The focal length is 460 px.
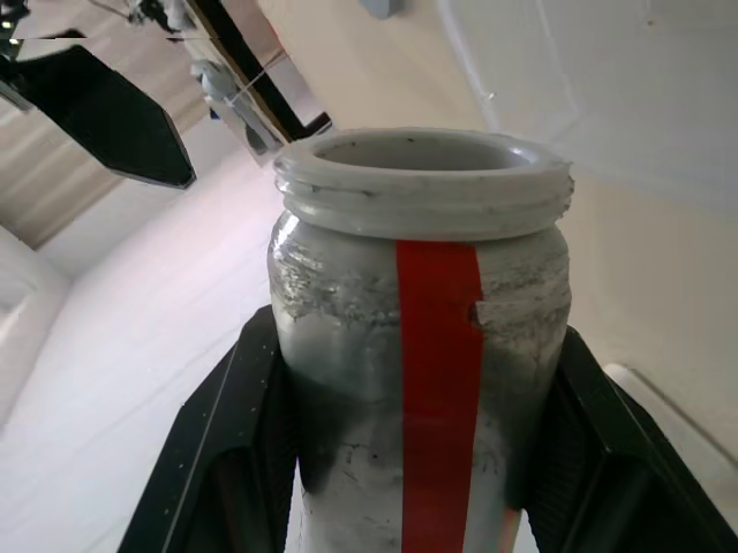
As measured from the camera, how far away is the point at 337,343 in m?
0.061

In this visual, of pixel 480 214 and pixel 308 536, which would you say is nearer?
pixel 480 214

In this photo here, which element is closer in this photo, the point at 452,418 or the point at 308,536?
the point at 452,418

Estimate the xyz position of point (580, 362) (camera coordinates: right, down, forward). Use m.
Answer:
(0.033, 0.013, 0.070)

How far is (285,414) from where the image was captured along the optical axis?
7.0cm

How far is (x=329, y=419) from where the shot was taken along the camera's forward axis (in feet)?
0.218

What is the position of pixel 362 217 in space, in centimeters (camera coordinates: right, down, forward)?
(-0.1, -0.8, 5.7)

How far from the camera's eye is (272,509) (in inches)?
2.57

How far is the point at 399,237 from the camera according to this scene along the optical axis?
0.187 feet

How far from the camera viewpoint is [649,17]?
13.5 centimetres

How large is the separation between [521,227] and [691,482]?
0.040 metres

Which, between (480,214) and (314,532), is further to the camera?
(314,532)

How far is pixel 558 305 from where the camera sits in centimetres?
6.3

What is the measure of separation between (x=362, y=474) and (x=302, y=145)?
0.169 feet

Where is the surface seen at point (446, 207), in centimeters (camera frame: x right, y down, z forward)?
(0.9, -0.9, 5.6)

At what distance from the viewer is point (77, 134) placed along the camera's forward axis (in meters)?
0.158

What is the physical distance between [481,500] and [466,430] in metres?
0.015

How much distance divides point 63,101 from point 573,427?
0.186 metres

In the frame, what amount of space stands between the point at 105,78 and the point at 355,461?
17.0 cm

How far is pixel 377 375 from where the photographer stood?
0.060m
